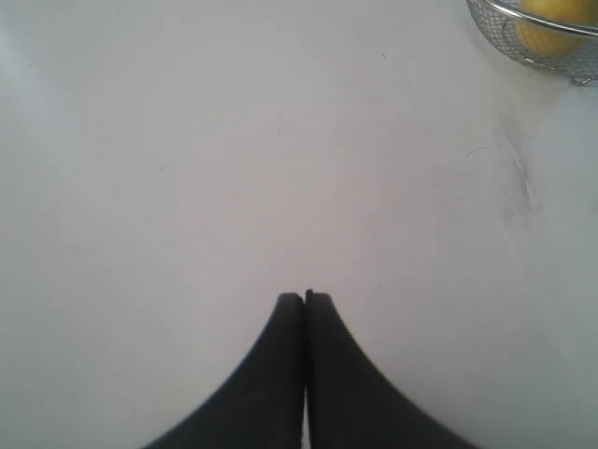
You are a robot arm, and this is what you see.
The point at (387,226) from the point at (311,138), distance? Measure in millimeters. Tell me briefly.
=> Around 92 millimeters, point to point.
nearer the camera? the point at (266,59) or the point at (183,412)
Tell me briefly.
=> The point at (183,412) is closer to the camera.
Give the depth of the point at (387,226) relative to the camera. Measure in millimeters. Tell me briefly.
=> Roughly 272 millimeters.
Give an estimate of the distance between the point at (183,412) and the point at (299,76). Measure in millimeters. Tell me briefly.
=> Approximately 266 millimeters.
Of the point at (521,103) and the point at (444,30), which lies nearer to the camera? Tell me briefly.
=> Closer: the point at (521,103)
